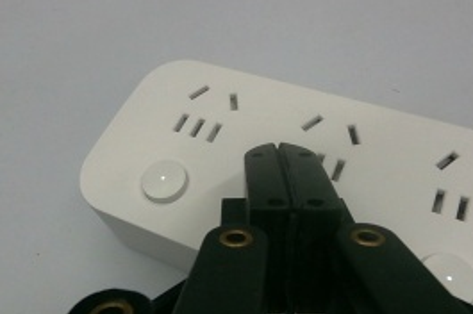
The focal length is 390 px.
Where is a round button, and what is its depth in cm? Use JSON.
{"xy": [165, 181], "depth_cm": 12.4}
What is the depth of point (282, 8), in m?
0.206
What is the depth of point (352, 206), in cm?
11.4
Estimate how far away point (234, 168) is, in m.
0.125
